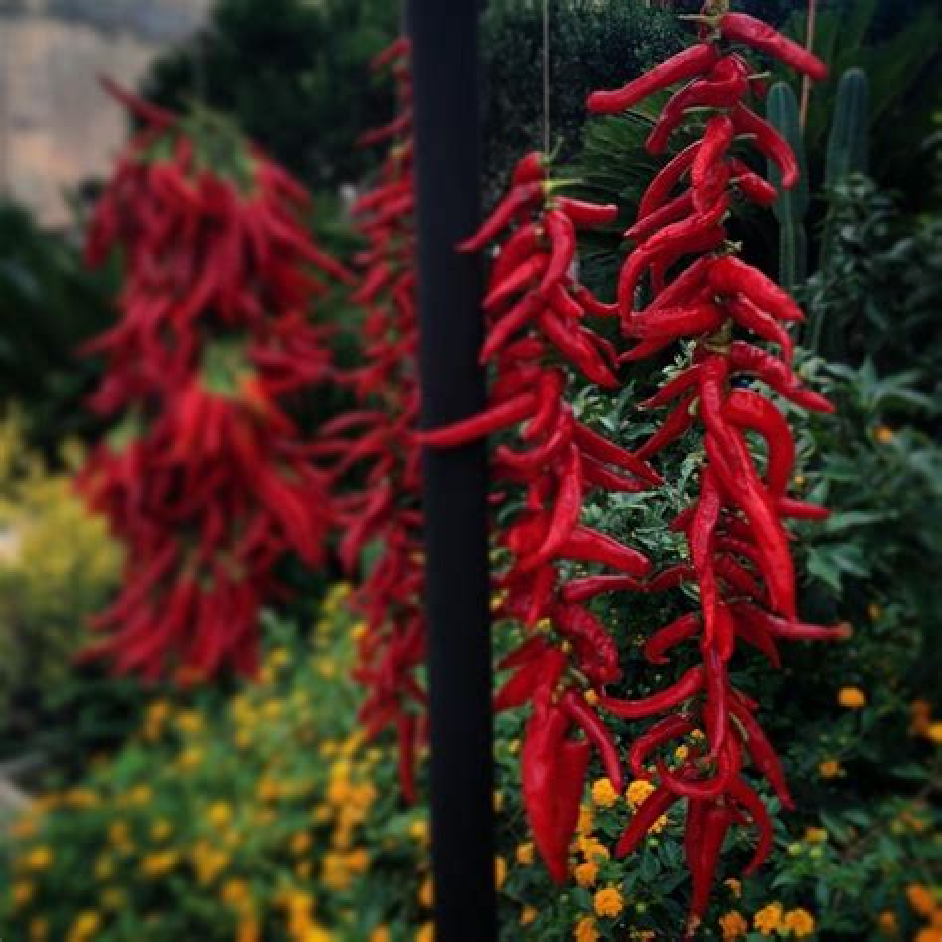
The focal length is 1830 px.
> Estimate the camera's range to the bundle of red chili peppers near column 390, row 438. Use m. Number only.
1.97
> how far apart the dense pepper cluster near column 724, row 416 and the bundle of red chili peppers near column 390, row 438
Use m. Number only.
0.76
> i need the depth for the red chili pepper near column 656, row 80
Use m. Number only.
1.26
> Let me know the length of the bundle of red chili peppers near column 390, row 438. Use m. Number only.
0.83
> How long is the dense pepper cluster near column 724, row 416 (m)? Number only.
0.64
> What's the camera depth reading for the dense pepper cluster near column 724, row 416 (m)? Number only.
1.26
